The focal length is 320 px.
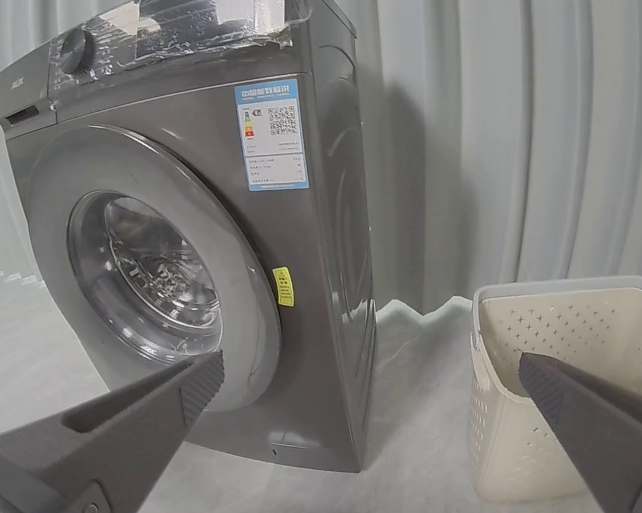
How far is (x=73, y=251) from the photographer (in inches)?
19.01

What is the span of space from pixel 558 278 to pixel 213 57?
1.084 metres

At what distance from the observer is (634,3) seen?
16.37 inches

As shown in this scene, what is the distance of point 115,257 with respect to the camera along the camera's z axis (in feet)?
1.832

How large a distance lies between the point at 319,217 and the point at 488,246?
74.8 cm

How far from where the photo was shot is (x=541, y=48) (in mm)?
582

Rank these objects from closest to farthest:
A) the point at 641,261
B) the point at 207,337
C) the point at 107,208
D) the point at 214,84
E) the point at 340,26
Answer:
1. the point at 214,84
2. the point at 340,26
3. the point at 107,208
4. the point at 207,337
5. the point at 641,261

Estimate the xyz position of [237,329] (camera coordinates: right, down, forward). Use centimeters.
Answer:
(-11.6, 10.2, 44.5)

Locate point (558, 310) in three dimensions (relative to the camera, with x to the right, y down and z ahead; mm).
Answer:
(443, 121, 511)

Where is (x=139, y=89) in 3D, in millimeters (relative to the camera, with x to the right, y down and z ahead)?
(-211, -177, 305)

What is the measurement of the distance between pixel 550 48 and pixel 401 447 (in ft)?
3.388

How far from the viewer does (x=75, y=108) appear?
0.340 m

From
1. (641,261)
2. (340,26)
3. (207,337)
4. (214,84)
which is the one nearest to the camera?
(214,84)

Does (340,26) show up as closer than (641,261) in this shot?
Yes

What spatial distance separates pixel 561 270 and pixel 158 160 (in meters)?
1.088

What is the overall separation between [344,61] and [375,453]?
75.8 centimetres

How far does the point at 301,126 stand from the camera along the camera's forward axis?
0.289m

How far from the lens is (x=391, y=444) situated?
2.137 feet

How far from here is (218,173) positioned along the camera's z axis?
0.336 meters

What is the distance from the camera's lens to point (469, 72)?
681 mm

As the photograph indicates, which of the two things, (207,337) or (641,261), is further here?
(641,261)

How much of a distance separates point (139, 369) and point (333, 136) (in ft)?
1.873

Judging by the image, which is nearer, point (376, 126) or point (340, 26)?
point (340, 26)
